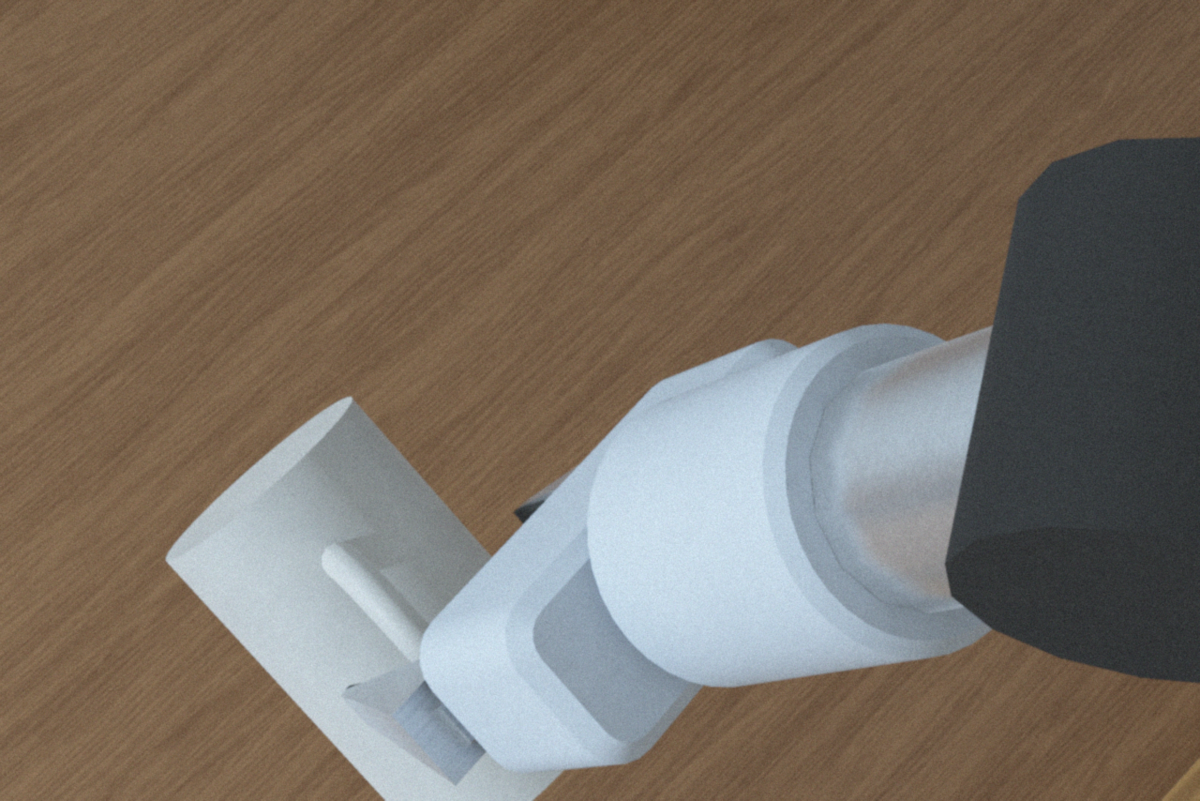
The estimated depth of pixel (532,593) from the camera is 45.8 centimetres.
In this image, pixel (1035,706) is behind the mug at (332,566) by roughly 98.0 centimetres.
Straight-line distance, pixel (190,301) to the mug at (332,566): 114.8 centimetres.
Of pixel (254,625) and pixel (368,129), the one farther from the camera is pixel (368,129).
Comparing pixel (190,301) with pixel (531,595), the nearer to the camera is pixel (531,595).
Looking through the camera, pixel (1163,636) is about 34.8 centimetres away.
